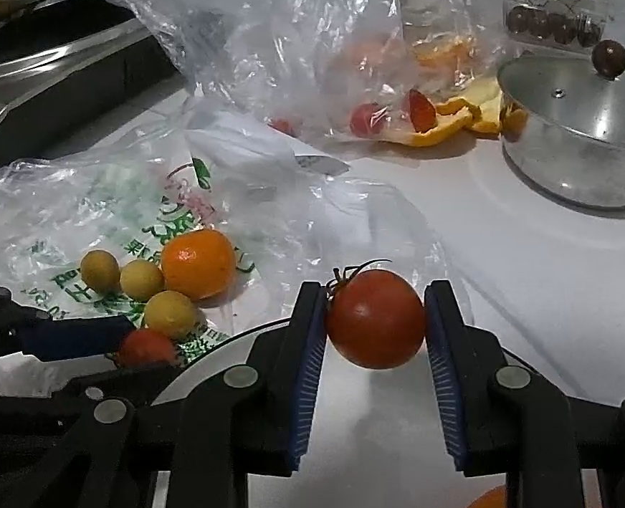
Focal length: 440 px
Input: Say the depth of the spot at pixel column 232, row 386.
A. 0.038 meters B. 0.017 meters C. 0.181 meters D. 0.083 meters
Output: D
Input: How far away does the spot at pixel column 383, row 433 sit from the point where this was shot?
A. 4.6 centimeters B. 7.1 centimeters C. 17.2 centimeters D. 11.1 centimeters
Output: C
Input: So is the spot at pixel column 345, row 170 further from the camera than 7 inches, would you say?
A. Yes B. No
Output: A
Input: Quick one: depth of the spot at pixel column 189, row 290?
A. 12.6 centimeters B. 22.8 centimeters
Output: B
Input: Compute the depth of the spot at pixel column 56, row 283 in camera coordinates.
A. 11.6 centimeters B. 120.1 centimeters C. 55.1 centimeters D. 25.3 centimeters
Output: D
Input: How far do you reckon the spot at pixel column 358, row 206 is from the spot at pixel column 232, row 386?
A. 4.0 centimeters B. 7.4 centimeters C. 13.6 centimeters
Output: C
